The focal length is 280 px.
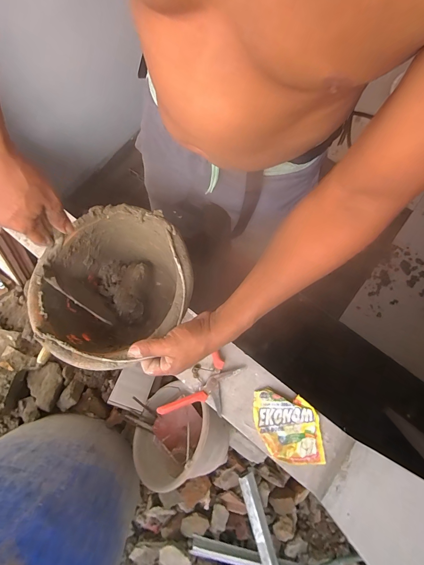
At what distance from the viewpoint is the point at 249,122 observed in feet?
0.915

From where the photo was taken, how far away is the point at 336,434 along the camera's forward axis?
542 millimetres

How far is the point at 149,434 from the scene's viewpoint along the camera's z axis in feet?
2.976

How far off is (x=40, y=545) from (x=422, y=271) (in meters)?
1.343

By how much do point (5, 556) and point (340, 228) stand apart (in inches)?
24.55

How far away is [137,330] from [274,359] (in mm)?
775

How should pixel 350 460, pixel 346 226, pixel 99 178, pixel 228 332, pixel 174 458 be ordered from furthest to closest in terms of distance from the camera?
pixel 99 178
pixel 174 458
pixel 350 460
pixel 228 332
pixel 346 226

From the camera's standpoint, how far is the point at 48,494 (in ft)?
1.764

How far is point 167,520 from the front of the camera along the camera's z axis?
98.0 centimetres

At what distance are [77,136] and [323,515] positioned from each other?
1643mm

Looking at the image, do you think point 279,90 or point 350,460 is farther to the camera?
point 350,460

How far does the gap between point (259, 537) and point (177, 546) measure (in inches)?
10.55

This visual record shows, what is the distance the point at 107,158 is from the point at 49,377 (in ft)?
2.689

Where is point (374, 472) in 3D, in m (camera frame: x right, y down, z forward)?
(0.248, 0.289, 0.432)

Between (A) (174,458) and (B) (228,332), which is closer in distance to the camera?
(B) (228,332)

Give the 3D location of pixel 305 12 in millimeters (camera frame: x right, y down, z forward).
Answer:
(52, -152, 159)

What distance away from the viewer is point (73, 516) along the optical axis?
0.540m

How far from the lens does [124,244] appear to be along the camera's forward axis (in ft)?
1.751

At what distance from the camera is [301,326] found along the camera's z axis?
3.852 feet

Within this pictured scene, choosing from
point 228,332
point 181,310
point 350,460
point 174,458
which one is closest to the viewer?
point 228,332

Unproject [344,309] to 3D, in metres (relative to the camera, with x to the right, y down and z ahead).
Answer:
(0.513, 0.103, 1.101)

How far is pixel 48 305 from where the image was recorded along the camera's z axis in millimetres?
437
